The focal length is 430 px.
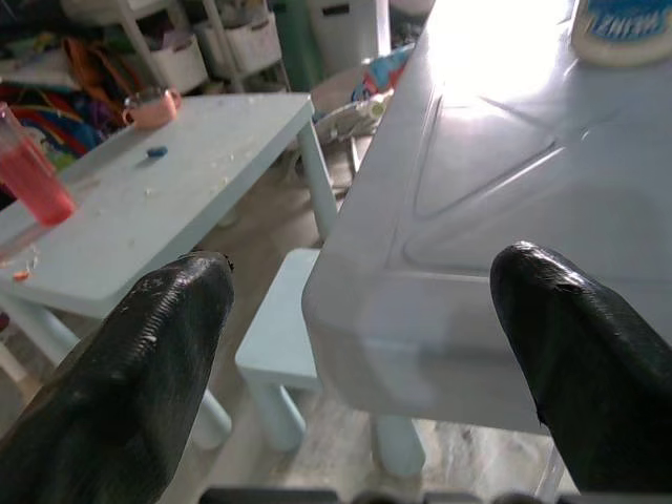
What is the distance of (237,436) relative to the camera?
919 millimetres

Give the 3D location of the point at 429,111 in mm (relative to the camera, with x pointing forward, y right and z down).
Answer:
(253, 54, -82)

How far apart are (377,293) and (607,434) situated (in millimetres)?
88

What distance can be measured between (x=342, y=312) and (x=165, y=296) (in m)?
0.08

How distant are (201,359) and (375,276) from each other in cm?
8.2

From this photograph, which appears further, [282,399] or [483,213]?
[282,399]

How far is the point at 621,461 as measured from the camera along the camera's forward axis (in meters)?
0.06

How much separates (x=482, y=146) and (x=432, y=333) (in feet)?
0.39

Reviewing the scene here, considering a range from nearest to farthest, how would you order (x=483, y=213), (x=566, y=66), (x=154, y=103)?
(x=483, y=213) → (x=566, y=66) → (x=154, y=103)

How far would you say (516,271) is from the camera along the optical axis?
0.288 ft

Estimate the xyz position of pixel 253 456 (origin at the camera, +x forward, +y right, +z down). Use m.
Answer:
(0.885, -0.174, 0.424)

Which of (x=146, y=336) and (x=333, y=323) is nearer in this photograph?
(x=146, y=336)

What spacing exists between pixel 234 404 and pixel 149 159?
1.938ft

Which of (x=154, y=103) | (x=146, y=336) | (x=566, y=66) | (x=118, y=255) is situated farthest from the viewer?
(x=154, y=103)

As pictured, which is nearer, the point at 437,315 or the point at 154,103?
the point at 437,315

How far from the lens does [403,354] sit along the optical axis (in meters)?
0.13

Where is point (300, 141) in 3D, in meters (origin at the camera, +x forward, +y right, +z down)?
(1.126, -0.097, -0.288)

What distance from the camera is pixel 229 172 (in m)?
0.85

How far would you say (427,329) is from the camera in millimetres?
133

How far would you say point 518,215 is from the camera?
16.8cm

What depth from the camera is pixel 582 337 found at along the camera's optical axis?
0.224 feet

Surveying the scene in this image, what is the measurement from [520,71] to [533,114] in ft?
0.21

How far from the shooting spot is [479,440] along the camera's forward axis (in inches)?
32.57
